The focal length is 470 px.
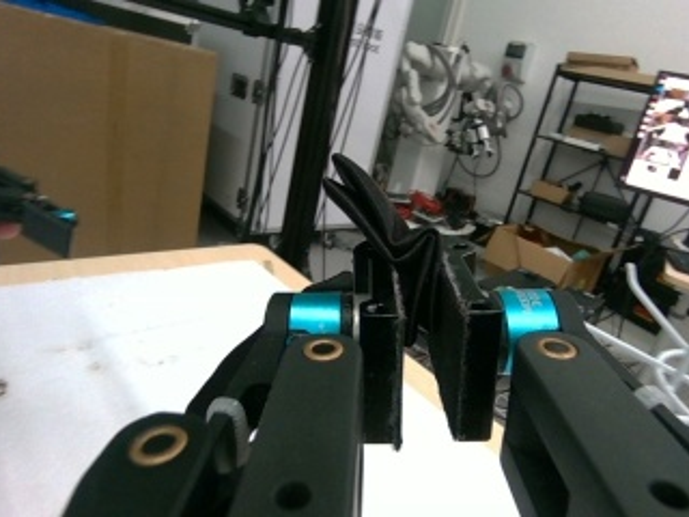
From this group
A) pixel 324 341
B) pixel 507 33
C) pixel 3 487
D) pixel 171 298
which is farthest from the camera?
pixel 507 33

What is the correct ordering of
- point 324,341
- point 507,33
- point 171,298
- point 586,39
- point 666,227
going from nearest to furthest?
point 324,341, point 171,298, point 666,227, point 586,39, point 507,33

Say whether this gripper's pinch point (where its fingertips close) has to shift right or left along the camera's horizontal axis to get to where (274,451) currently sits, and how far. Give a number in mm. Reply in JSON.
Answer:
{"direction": "left", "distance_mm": 21}

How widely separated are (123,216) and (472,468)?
1.83 meters

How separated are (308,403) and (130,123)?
6.456 ft

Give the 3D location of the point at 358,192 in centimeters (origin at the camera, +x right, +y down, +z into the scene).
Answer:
(0.4, -1.6, 11.5)

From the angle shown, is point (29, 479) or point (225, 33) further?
point (225, 33)

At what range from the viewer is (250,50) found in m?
2.16

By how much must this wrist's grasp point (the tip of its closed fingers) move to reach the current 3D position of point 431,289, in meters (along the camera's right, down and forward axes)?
(0.006, 0.001, -0.008)

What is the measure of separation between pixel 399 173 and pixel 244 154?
128.6 centimetres

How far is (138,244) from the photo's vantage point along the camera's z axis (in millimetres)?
1989

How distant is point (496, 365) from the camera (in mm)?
81

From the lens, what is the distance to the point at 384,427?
0.282 feet

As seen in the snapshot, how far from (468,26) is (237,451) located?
12.737 feet

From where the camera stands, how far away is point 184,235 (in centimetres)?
209.9

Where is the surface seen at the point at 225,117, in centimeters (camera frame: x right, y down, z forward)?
(-59.7, -70.8, 236.9)

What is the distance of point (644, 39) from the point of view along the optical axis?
2614 mm

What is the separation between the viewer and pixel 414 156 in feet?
10.27

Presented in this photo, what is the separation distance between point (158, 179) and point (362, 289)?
2.01m

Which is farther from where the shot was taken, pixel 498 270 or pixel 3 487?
pixel 498 270

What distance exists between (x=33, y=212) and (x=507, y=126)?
11.101ft

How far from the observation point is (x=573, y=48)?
2.91 meters

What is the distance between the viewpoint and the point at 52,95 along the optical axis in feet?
5.22

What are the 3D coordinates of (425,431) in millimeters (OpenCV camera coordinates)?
(77, 165, 442)

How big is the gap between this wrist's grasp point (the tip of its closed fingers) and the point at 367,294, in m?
0.02

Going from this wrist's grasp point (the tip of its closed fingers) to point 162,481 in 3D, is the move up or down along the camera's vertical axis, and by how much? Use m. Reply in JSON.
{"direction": "down", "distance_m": 0.016}
